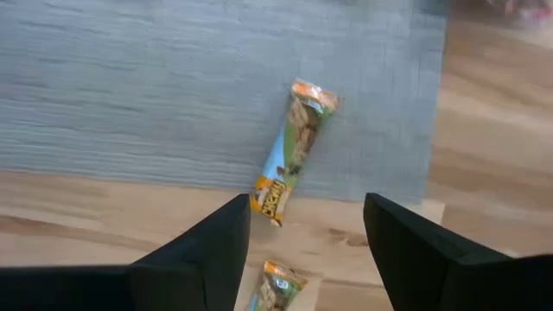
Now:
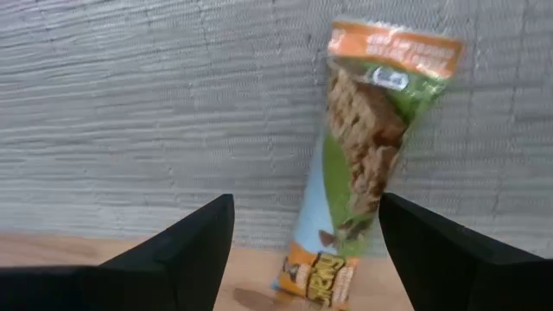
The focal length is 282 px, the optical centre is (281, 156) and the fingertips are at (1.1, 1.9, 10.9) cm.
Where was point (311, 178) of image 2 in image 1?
[277, 139]
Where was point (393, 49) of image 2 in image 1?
[317, 95]
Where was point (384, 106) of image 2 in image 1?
[311, 114]
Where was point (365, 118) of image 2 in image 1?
[304, 117]
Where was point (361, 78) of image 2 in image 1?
[304, 102]
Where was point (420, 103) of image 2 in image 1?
[324, 114]
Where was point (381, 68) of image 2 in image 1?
[311, 100]
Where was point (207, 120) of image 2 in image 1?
[225, 109]
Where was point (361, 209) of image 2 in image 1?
[297, 158]
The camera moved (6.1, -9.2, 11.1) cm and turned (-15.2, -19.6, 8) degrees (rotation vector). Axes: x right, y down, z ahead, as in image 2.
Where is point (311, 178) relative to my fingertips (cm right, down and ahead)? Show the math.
Match in image 1: (277, 139)
Lens distortion: small
Without the rotation = (277, 139) rotated by (15.2, 19.6, -8) degrees = (371, 51)
Parallax in y = 51 − 178 = -127 px
Pixels from centre = 51 − 156 = -105 px
Depth = (focal length × move down − pixels from centre × move ahead) / parallax = (282 × (-9.2) − (-105) × 11.1) / (-127) = (-2594.4 − (-1165.5)) / (-127) = -1428.9 / (-127) = 11.3 cm
Right of the camera = (x − centre x) × depth / focal length = (311 − 281) × 11.3 / 282 = 1.2 cm
Down from the camera = (y − centre y) × depth / focal length = (178 − 156) × 11.3 / 282 = 0.9 cm
Offset = (right, down, depth) − fingertips = (1.2, 0.9, 11.3) − (1.1, 1.9, 10.9) = (0.1, -1.0, 0.4) cm
Would the fingertips close on that exact spot? maybe
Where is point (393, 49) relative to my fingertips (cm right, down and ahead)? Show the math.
Match in image 1: (317, 95)
Lens distortion: small
Without the rotation = (317, 95) rotated by (15.2, 19.6, -8) degrees = (417, -17)
Parallax in y = -17 − 49 = -66 px
Pixels from centre = -17 − 156 = -173 px
Depth = (focal length × move down − pixels from centre × move ahead) / parallax = (282 × (-9.2) − (-173) × 11.1) / (-66) = (-2594.4 − (-1920.3)) / (-66) = -674.1 / (-66) = 10.2 cm
Right of the camera = (x − centre x) × depth / focal length = (393 − 281) × 10.2 / 282 = 4.1 cm
Down from the camera = (y − centre y) × depth / focal length = (49 − 156) × 10.2 / 282 = -3.9 cm
Offset = (right, down, depth) − fingertips = (4.1, -3.9, 10.2) − (1.1, 1.9, 10.9) = (3.0, -5.8, -0.7) cm
Would the fingertips close on that exact spot? no
